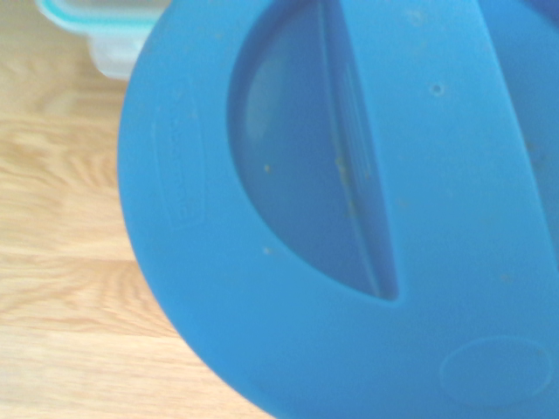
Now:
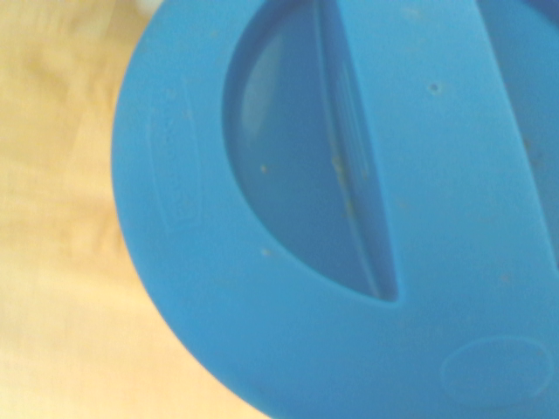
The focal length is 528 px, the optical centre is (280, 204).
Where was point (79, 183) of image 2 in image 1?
[73, 253]
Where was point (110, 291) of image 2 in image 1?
[123, 351]
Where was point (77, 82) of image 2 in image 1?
[53, 159]
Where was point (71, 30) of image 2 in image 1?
[39, 112]
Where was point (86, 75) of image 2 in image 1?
[61, 150]
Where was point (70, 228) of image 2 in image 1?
[72, 298]
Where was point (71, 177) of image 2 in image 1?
[64, 249]
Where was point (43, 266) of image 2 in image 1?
[52, 341]
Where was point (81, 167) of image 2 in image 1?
[72, 237]
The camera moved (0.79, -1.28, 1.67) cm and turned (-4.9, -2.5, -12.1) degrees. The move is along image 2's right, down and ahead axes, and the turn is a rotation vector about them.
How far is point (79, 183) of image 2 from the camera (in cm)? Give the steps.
Match in image 1: (73, 253)
Lens distortion: small
With the camera's turn undone = (73, 253) rotated by (4.9, 2.5, 12.1) degrees = (98, 166)
Parallax in x = 98 - 79 = 19 px
Pixels from centre = 98 - 280 = -182 px
Depth = (focal length × move right - pixels from centre × move ahead) / parallax = (528 × 0.79 - (-182) × 1.67) / 19 = (417.12 - (-303.94)) / 19 = 721.06 / 19 = 38.0 cm
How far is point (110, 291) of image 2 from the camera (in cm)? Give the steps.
Match in image 1: (123, 351)
Lens distortion: small
With the camera's turn undone = (123, 351) rotated by (4.9, 2.5, 12.1) degrees = (128, 270)
Parallax in y = 270 - 291 = -21 px
Pixels from centre = 270 - 204 = 66 px
Depth = (focal length × move down - pixels from centre × move ahead) / parallax = (528 × (-1.28) - 66 × 1.67) / (-21) = (-675.84 - 110.22) / (-21) = -786.06 / (-21) = 37.4 cm
